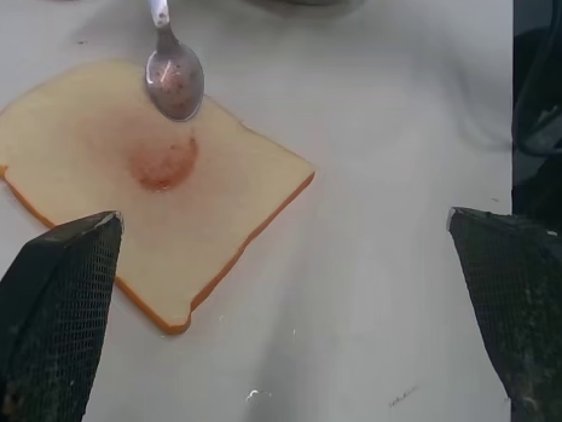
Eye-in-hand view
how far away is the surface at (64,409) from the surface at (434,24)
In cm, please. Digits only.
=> 38.8
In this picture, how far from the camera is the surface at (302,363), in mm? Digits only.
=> 191
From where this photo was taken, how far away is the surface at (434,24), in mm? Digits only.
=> 378
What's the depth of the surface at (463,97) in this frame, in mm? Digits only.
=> 325
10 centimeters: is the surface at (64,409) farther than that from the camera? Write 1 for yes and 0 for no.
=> 0
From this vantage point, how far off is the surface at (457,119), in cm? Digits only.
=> 30.9
